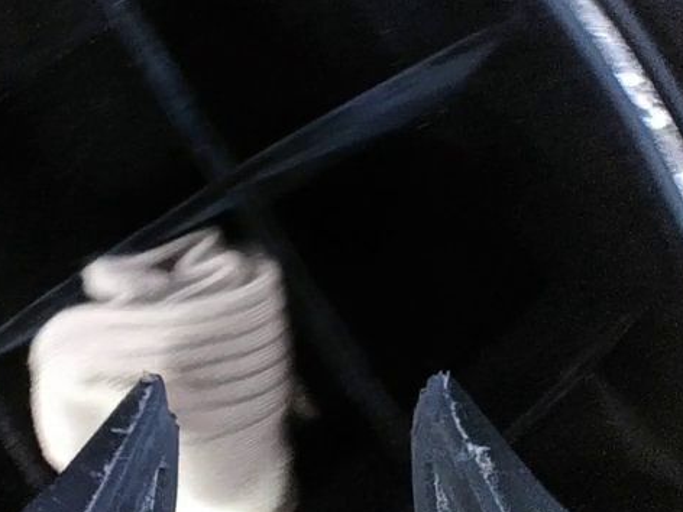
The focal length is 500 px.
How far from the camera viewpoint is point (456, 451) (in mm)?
75

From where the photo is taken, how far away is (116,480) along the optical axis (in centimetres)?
6.4

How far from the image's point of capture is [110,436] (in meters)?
0.07

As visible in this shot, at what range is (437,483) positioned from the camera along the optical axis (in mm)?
82

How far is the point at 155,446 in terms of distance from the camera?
8.0 cm

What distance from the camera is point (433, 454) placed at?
0.277 feet

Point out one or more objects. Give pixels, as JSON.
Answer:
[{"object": "tan sock", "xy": [183, 375]}]

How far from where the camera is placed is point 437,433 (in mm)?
82
